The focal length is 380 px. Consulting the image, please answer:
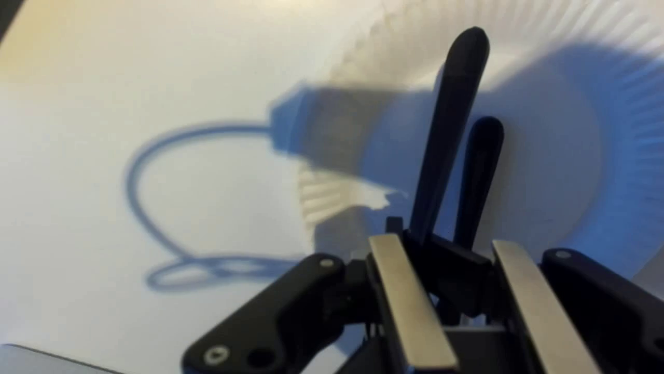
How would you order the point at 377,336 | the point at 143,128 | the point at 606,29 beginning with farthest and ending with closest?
the point at 143,128, the point at 606,29, the point at 377,336

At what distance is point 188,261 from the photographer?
9.84 inches

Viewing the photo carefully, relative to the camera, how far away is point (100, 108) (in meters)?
0.215

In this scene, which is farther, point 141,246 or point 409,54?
point 141,246

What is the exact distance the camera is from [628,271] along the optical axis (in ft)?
0.772

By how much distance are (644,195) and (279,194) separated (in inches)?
8.33

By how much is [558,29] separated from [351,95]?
105mm

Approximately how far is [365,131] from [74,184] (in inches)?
7.03

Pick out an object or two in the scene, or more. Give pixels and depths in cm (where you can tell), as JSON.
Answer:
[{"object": "knife", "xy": [482, 161], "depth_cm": 20.9}, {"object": "spoon", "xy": [451, 114]}]

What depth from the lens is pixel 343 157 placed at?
0.218 m

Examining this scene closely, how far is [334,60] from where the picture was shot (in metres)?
0.192

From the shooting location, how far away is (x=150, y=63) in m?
0.205

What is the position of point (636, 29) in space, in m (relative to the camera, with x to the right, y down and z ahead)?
(0.150, -0.079, 0.189)

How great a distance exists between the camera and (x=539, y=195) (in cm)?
22.7

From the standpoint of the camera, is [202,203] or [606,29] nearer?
[606,29]

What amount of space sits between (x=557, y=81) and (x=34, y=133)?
0.292 meters

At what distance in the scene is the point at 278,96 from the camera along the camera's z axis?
0.207 metres

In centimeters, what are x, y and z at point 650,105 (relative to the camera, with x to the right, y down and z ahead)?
(16.7, -4.4, 20.1)
